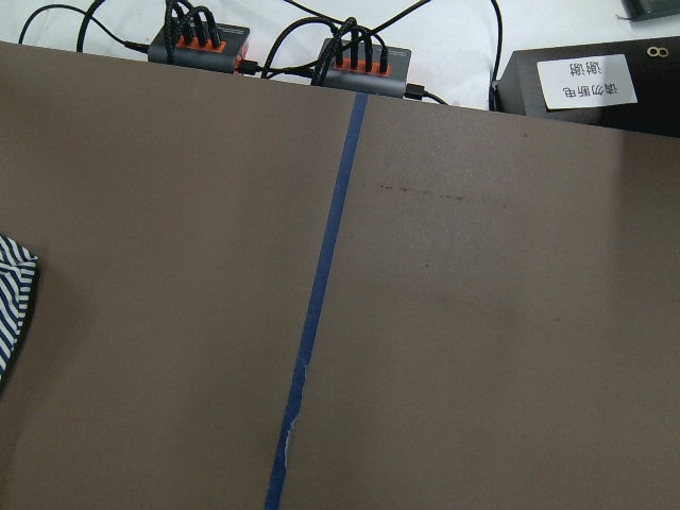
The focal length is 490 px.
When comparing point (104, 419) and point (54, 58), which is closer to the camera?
point (104, 419)

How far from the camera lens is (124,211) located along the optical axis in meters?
0.390

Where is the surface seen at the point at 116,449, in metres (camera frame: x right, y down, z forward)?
(-0.158, 0.138, 0.345)

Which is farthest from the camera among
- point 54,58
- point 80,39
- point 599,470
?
point 80,39

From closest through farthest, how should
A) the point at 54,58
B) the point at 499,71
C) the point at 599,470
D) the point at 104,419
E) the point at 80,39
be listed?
the point at 599,470 → the point at 104,419 → the point at 54,58 → the point at 80,39 → the point at 499,71

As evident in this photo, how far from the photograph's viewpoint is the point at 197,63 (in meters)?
0.502

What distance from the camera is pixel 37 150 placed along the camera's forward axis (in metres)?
0.406

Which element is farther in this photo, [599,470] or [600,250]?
[600,250]

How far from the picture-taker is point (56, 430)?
0.350 metres

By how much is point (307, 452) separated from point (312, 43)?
41.3 centimetres

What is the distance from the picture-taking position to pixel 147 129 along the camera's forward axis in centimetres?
40.6

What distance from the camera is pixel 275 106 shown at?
1.334 ft

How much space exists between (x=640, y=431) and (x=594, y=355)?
0.057 metres

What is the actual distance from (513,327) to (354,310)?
116 mm

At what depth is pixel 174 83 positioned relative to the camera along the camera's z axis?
0.416 metres

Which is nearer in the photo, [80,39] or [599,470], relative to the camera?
[599,470]

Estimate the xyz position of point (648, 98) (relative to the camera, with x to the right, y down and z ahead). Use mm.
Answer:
(270, -137, 431)

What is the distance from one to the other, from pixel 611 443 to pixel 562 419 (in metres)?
0.035

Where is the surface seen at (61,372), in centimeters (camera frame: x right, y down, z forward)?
(-20.6, 8.8, 36.1)

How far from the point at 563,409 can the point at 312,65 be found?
37.7cm

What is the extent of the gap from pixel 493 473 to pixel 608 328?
0.430ft

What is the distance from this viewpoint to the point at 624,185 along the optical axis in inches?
14.86

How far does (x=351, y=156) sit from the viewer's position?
1.288ft
